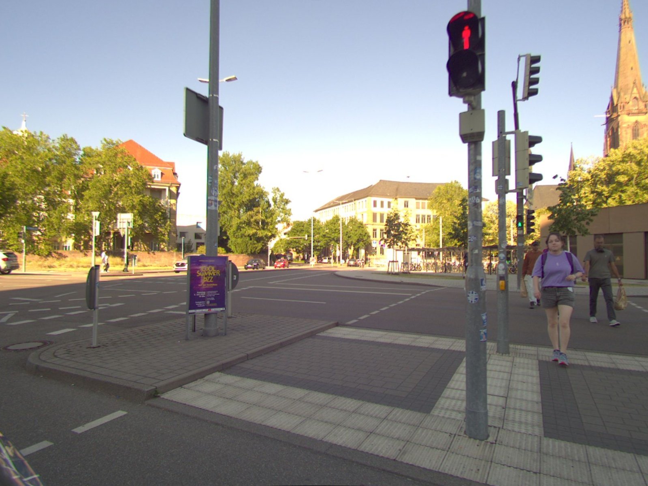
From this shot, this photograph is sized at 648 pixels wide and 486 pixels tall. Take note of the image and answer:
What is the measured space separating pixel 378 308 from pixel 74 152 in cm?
6308

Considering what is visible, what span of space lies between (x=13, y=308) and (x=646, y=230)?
31.0 m

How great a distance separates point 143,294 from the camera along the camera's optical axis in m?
13.9

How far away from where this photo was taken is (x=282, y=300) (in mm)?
12420

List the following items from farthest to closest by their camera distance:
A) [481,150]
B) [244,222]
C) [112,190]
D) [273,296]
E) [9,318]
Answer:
[244,222] > [112,190] > [273,296] > [9,318] > [481,150]

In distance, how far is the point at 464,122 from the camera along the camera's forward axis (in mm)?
3172

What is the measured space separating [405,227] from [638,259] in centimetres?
1507

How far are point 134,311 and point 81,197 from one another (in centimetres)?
6094

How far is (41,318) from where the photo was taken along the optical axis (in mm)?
9091

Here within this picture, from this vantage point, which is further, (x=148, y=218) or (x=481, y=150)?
(x=148, y=218)

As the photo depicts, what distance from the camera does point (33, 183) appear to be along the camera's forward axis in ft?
183

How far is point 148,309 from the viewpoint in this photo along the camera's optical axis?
10612 mm

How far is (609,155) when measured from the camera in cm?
6666

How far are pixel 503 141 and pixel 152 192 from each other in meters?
78.3

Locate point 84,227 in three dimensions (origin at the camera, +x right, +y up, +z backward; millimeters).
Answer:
(-33057, 2012, -55237)

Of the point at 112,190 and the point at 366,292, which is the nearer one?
the point at 366,292

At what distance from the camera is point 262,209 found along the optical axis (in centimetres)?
7863

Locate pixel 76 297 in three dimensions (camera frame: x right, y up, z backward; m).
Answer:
(-8.03, -1.74, -13.01)

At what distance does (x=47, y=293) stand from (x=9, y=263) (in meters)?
15.1

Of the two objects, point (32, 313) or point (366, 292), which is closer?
point (32, 313)

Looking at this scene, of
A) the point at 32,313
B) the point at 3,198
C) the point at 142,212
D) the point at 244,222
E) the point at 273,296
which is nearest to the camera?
the point at 32,313

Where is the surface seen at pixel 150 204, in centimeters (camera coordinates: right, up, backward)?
(-2673, 577, -6190)

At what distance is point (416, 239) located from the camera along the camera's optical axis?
38396 millimetres
